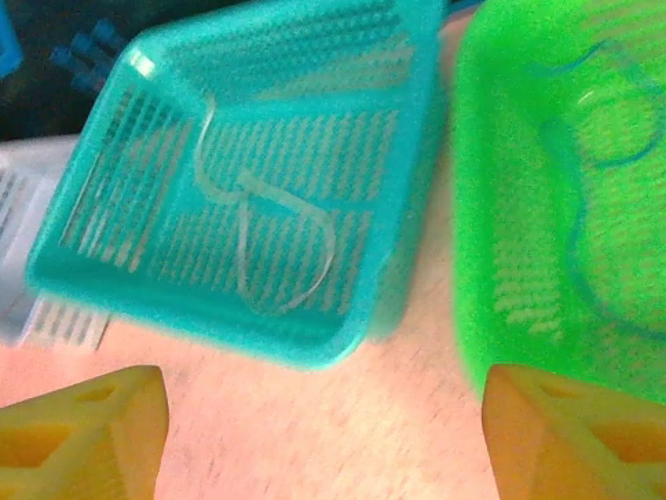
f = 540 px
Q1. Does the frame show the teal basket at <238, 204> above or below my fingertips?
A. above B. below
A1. A.

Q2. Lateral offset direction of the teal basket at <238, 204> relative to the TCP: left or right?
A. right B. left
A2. B.

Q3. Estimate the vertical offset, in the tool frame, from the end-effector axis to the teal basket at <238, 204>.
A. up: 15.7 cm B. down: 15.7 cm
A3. B.

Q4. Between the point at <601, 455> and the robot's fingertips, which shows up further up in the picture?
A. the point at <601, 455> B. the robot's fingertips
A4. B.

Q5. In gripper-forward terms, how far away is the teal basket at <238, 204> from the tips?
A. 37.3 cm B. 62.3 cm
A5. A.

